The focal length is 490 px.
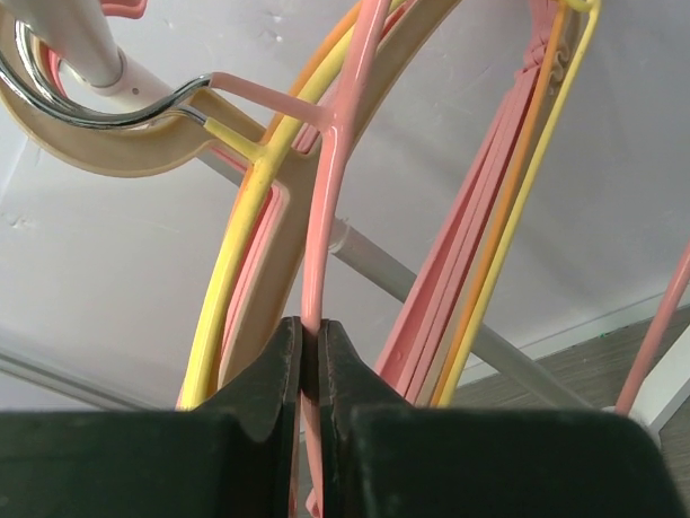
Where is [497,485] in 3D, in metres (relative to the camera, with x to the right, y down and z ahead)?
(0.010, 0.014, 0.031)

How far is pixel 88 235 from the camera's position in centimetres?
54.5

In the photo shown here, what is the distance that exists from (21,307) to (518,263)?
2.182 feet

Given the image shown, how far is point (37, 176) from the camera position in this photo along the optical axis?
48.5 centimetres

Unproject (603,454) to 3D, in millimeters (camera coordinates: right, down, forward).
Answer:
(17, 13, 33)

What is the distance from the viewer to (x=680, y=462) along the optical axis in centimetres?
43.3

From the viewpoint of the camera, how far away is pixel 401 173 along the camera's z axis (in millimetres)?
448

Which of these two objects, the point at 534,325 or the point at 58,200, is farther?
the point at 534,325

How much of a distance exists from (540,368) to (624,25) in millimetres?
256

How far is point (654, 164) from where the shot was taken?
420mm

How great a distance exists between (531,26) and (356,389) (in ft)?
1.130

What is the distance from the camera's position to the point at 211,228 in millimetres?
523

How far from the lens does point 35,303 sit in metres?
0.657

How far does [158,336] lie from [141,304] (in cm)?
8.0

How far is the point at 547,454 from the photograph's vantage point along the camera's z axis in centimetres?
3.2

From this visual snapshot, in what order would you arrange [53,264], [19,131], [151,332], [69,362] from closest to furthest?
[19,131], [53,264], [151,332], [69,362]

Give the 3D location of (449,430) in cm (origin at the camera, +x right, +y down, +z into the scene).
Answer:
(0.7, 1.2, 3.3)

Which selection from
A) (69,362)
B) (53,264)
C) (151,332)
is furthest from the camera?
(69,362)

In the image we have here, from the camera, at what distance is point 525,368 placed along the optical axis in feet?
1.265

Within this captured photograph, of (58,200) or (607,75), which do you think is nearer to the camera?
(607,75)

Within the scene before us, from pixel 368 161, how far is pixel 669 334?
0.342 meters
